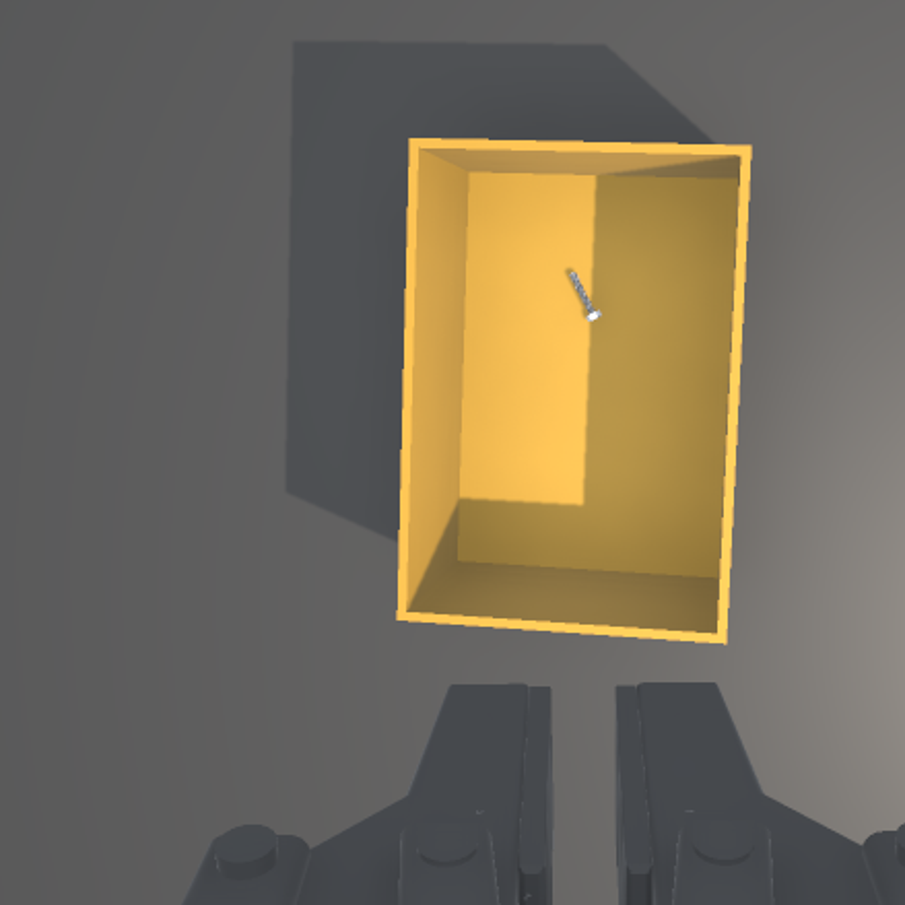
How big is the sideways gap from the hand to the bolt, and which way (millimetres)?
Right 3 millimeters
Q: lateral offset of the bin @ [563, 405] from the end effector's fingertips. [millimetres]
Left 4 millimeters
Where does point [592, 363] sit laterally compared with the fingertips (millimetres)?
Right 6 millimeters
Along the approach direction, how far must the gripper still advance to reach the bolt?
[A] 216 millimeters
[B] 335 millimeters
[B]
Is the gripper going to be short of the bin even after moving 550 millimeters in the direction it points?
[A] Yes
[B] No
[B]
